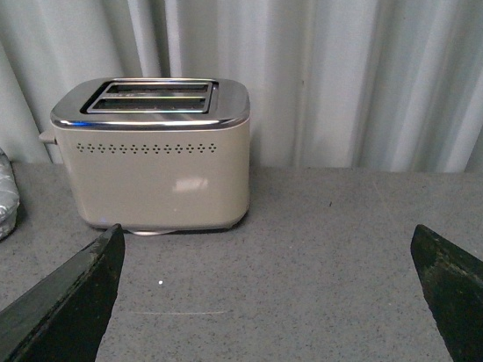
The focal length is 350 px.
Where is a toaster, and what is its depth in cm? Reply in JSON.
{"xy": [157, 155], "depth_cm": 42.1}
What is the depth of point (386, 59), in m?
0.579
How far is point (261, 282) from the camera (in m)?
0.426
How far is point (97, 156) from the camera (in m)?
0.423
